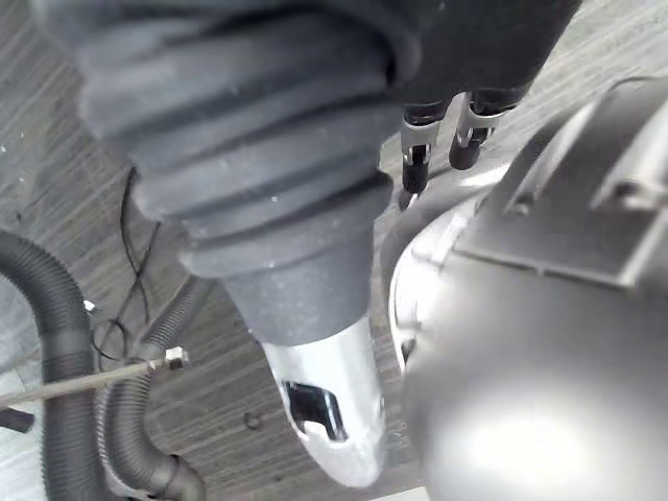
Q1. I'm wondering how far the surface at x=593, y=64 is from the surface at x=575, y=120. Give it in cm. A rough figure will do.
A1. 64 cm.

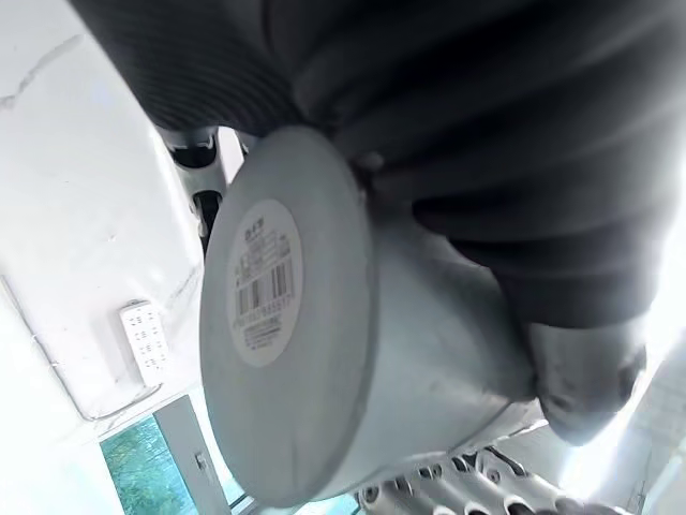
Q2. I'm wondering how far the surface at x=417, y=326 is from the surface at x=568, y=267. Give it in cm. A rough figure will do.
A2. 3 cm.

